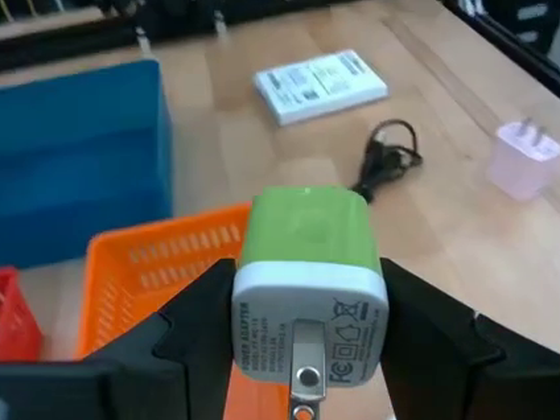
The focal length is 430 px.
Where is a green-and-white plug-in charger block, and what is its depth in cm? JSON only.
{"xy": [308, 275], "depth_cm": 8.6}
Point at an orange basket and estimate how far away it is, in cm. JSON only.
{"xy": [147, 259], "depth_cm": 28.8}
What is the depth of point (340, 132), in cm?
41.1
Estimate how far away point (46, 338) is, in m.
0.30
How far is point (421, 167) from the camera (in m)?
0.37
